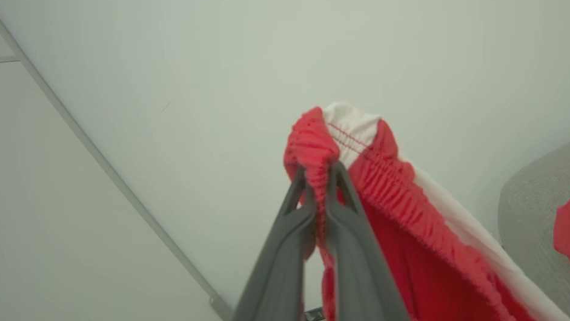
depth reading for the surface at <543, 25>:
41.3 cm
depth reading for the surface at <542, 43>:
42.1 cm
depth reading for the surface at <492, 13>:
42.3 cm
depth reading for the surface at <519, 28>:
42.0 cm
